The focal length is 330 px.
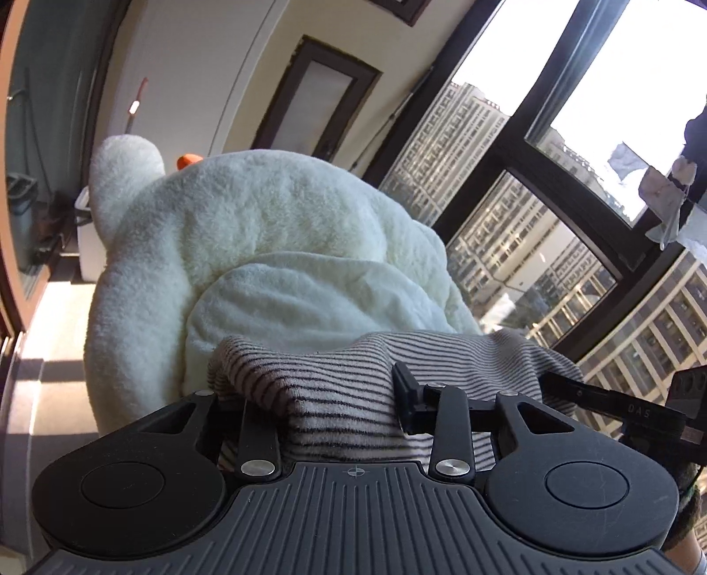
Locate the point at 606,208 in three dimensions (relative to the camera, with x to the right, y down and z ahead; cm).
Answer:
(69.0, -22.7, 69.2)

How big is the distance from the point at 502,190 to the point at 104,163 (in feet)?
4.002

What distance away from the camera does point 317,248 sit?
13.35 inches

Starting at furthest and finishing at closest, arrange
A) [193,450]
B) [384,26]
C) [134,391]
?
[384,26], [134,391], [193,450]

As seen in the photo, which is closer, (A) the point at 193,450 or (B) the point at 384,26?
(A) the point at 193,450

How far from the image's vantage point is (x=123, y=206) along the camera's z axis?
0.265m

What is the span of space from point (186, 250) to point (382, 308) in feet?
0.621

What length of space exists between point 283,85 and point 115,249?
57.13 inches

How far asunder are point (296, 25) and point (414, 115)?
78.3cm

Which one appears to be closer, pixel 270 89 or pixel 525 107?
pixel 525 107

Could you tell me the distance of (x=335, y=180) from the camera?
38.4 centimetres

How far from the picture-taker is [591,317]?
2.361ft

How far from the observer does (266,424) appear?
8.1cm

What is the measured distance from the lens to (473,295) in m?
1.194

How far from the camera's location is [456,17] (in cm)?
123.0

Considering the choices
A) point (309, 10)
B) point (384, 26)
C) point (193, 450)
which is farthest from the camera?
point (384, 26)

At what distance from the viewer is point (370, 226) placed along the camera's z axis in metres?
0.387

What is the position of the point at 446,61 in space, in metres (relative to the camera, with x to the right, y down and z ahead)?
(0.486, -1.219, 1.391)

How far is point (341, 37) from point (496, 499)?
1.724m

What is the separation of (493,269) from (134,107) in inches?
67.70

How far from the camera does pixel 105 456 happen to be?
0.174 feet

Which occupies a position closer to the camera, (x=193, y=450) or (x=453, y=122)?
(x=193, y=450)

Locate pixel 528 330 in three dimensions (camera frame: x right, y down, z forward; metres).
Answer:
(0.562, 0.123, 0.957)
